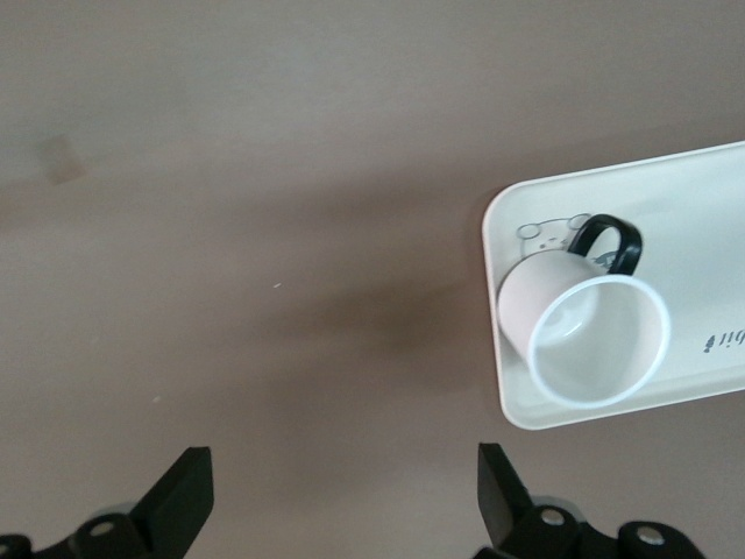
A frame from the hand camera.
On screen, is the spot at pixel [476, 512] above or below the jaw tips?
Below.
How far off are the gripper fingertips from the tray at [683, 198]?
Roughly 34 cm.
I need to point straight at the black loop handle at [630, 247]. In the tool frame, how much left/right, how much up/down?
17 cm right, 7 cm up.
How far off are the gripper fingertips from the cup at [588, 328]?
Roughly 28 cm.
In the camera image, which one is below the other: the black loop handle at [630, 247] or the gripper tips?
The gripper tips.
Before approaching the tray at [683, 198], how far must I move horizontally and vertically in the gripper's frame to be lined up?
25 cm right, 11 cm up.
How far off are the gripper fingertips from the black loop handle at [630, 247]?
Roughly 23 cm.
